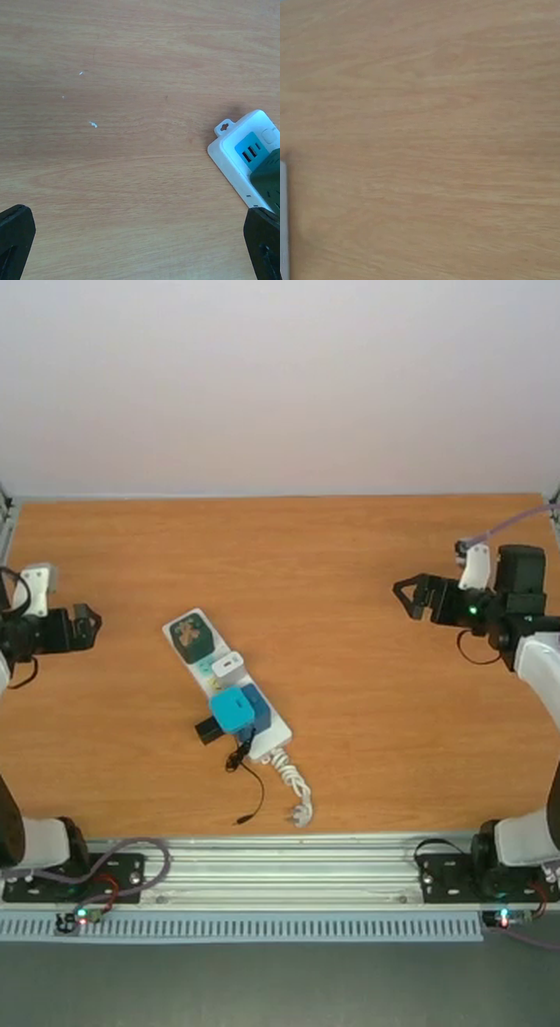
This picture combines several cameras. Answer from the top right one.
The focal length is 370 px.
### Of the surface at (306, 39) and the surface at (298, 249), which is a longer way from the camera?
The surface at (306, 39) is farther.

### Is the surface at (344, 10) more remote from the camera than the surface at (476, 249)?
yep

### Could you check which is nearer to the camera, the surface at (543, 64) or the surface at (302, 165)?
The surface at (543, 64) is closer.

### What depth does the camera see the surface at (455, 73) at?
Approximately 0.349 m.

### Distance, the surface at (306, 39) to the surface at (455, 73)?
roughly 0.302 m

